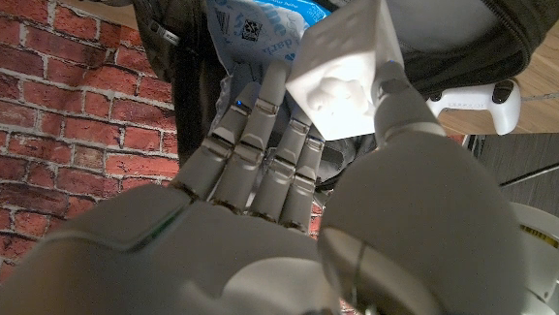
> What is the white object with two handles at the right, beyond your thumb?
It looks like a white game controller.
> Depth estimate for pixel (466, 47), please. Report lengths in cm. Reply in plain English.
The z-distance from the camera to pixel (466, 47) is 18.8 centimeters.
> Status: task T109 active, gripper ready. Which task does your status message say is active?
The status message says task T109 is active.
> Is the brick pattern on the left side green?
No, it's red.
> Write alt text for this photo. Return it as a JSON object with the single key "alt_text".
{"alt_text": "A grey robotic hand reaches over a dark open bag, near a bright white boxy object and a printed package, with a red brick pattern to the left."}
> How much distance separates the camera from pixel (442, 1)? Report lengths in cm. Reply in plain English.
The camera is separated from pixel (442, 1) by 15.7 centimeters.
> Is the blue-and-white printed pouch at (263, 17) in excess of 37 centimeters from the lens? (yes/no)
No.
